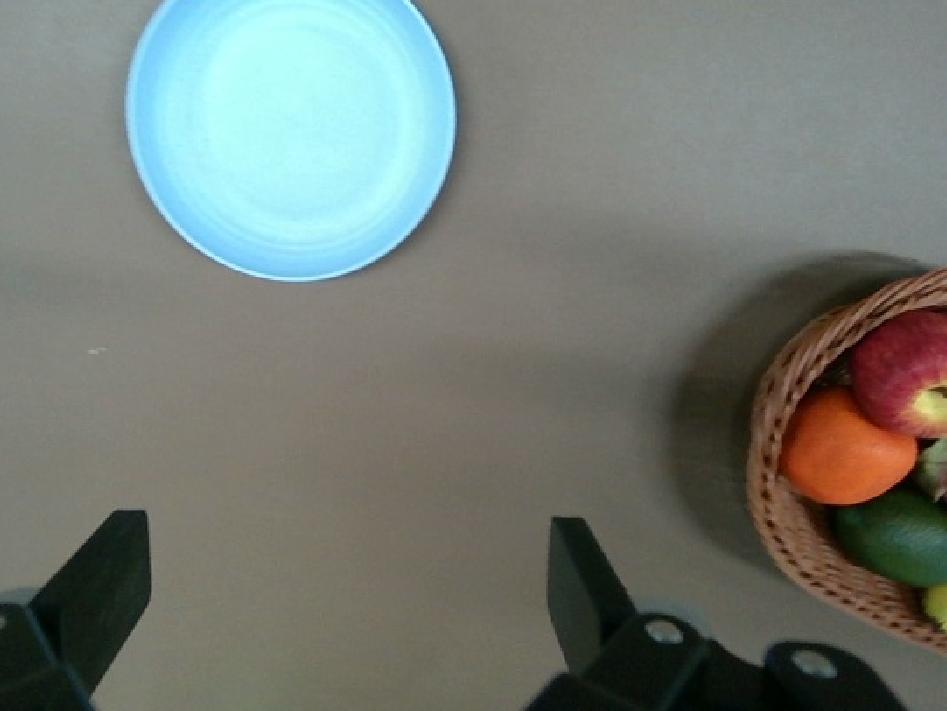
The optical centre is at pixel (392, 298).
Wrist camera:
**Question:** Can you work out the 3D position of the apple relative to the camera? Please use x right, y down, z forward and give the numbers in mm.
**Answer:** (283, 37, 376)

